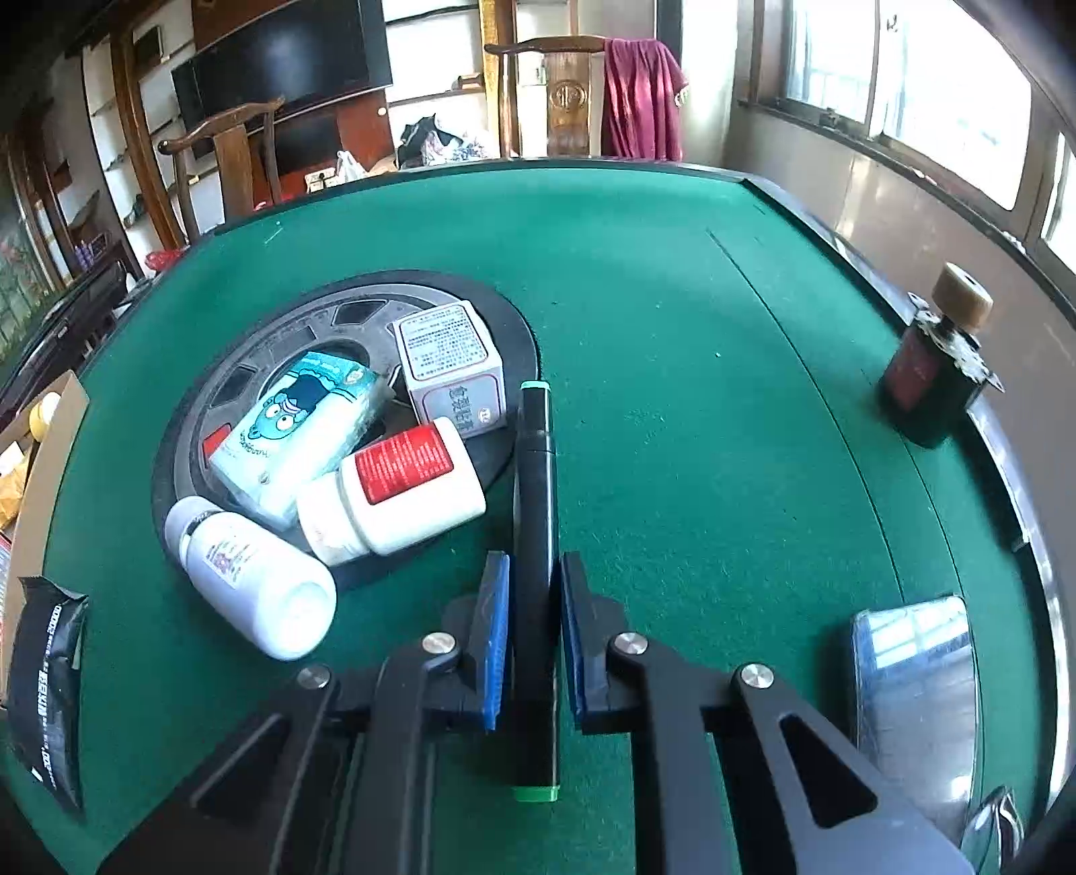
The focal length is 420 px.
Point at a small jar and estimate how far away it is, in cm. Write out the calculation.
Location: (412, 484)
Edges: (366, 446), (407, 546)
Size in pixels = √((407 − 366)² + (546 − 446)²) = 108 px
Actual size ≈ 3.5 cm
Depth = focal length × actual size / size in pixels = 420 × 3.5 / 108 = 13.6 cm
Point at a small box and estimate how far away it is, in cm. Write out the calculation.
Location: (454, 375)
Edges: (406, 385), (500, 358)
Size in pixels = √((500 − 406)² + (385 − 358)²) = 98 px
Actual size ≈ 3.6 cm
Depth = focal length × actual size / size in pixels = 420 × 3.6 / 98 = 15.4 cm
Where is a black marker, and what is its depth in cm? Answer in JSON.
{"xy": [536, 587], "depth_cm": 11.3}
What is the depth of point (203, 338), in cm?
25.3
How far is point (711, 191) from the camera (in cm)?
38.6
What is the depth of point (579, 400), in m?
0.183
